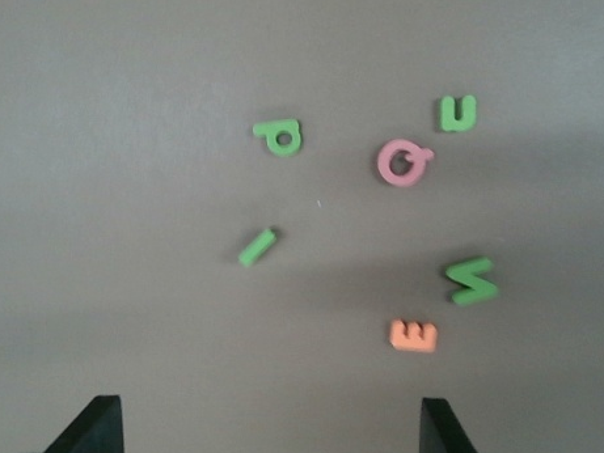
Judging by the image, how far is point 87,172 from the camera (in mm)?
373

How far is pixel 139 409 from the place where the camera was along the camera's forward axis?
0.403 meters

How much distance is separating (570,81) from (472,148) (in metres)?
0.081

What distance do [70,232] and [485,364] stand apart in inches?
13.10

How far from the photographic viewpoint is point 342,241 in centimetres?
37.8

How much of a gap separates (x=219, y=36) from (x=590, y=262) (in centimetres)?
31.7

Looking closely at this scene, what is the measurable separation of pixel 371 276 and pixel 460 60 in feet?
0.546

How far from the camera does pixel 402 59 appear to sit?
0.355 meters

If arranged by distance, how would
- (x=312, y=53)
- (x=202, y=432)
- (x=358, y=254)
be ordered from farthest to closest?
(x=202, y=432)
(x=358, y=254)
(x=312, y=53)

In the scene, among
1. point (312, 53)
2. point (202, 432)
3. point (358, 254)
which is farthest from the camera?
point (202, 432)

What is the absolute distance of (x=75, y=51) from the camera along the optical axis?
359 mm

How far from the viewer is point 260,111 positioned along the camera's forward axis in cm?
36.4

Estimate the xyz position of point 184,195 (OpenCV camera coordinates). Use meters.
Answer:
(-0.087, -0.023, 0.374)

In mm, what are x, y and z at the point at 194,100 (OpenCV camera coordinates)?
(-77, -90, 363)

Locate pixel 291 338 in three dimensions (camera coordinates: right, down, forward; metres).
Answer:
(-0.008, 0.086, 0.390)

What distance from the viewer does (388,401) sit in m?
0.397

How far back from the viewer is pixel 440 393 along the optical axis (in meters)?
0.395

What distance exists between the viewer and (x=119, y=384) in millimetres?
399

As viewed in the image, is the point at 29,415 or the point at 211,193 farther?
the point at 29,415

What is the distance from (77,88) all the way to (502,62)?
0.301m

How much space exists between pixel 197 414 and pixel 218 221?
157 millimetres

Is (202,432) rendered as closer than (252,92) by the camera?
No

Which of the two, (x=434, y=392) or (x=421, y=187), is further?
(x=434, y=392)
